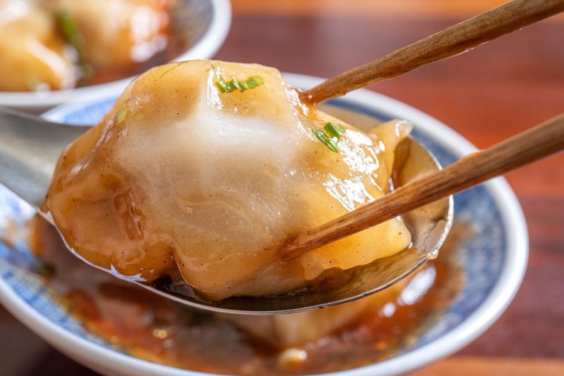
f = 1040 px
the bawan dumpling at (221, 181) range from camera: 17.6cm
